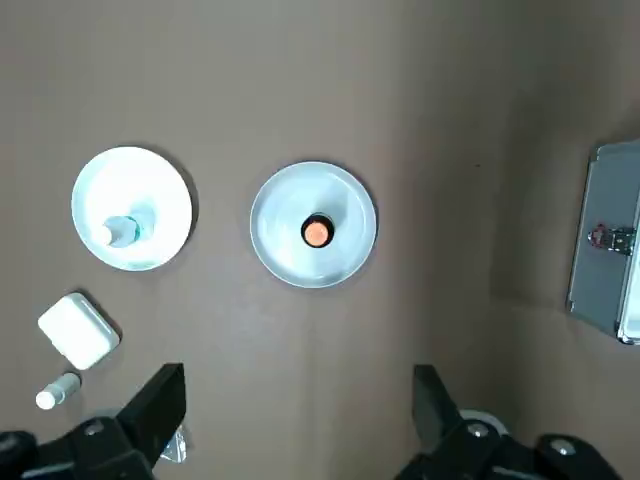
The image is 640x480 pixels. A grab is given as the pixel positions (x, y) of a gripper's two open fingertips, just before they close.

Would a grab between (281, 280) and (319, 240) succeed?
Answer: No

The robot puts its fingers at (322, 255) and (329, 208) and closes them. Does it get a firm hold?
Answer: Yes

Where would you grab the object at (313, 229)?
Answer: [[297, 250], [336, 210]]

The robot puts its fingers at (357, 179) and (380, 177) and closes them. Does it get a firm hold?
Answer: No

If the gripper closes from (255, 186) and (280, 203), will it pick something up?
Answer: Yes

